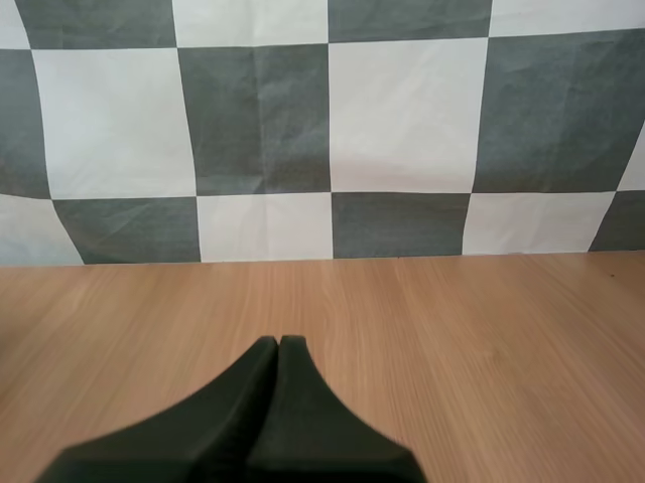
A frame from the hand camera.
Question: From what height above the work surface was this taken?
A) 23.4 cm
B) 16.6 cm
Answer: A

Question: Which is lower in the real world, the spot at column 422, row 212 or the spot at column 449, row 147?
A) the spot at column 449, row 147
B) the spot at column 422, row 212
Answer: B

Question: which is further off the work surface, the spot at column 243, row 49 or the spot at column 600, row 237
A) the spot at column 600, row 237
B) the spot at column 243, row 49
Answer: B

